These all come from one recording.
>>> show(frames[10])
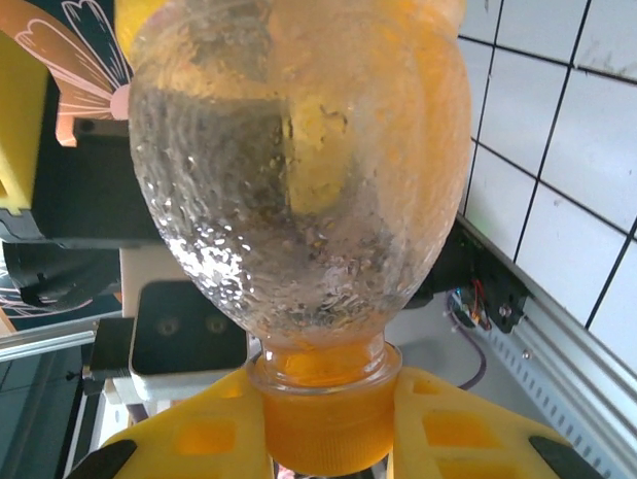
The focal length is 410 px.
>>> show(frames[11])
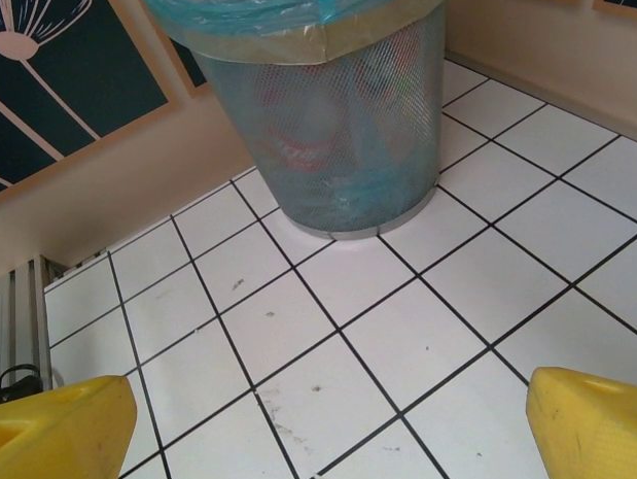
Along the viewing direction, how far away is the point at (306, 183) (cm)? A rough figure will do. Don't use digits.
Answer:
Forty centimetres.
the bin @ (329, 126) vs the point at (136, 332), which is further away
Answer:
The point at (136, 332).
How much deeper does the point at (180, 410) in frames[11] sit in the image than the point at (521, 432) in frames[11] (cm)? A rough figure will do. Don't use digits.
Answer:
Eight centimetres.
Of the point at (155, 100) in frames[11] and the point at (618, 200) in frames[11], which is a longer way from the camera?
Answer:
The point at (155, 100) in frames[11].
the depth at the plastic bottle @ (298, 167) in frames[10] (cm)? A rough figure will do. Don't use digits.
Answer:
Seven centimetres.
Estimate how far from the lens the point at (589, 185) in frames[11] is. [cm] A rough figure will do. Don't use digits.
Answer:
Forty-four centimetres.
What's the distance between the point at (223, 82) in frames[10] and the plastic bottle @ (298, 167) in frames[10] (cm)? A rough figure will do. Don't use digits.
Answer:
Two centimetres.
